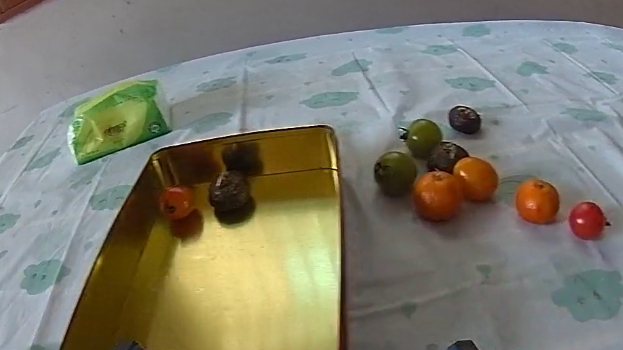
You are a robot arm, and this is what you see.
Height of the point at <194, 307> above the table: 0.0 cm
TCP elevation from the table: 11.7 cm
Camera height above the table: 23.1 cm
